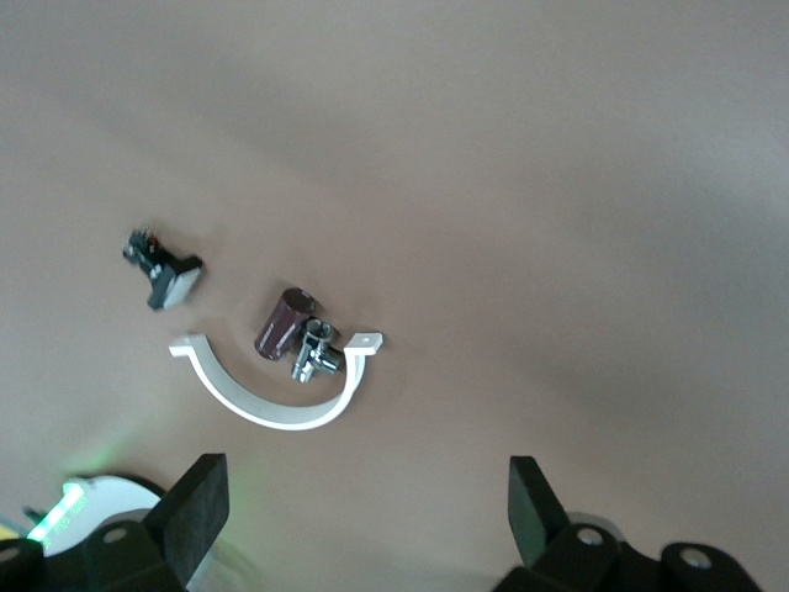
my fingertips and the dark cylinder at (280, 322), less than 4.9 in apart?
nope
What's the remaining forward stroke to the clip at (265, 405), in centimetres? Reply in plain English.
The fingertips would draw even with the clip at (265, 405) after a forward move of 29.2 cm.
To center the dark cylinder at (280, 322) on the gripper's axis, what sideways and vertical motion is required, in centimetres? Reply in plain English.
The alignment correction needed for the dark cylinder at (280, 322) in the tool frame is 8.6 cm to the left and 2.5 cm up.
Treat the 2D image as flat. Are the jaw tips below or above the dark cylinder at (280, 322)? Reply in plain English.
In the 2D image, the jaw tips are below the dark cylinder at (280, 322).
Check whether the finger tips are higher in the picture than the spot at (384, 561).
Yep.
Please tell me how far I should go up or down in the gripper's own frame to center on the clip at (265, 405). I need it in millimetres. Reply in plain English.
The up/down move of the end effector in its own frame that lines it up with the clip at (265, 405) is 64 mm down.
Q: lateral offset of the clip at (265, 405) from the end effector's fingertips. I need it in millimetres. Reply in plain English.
I need to move sideways to line up with the clip at (265, 405), and the move is 118 mm to the left.
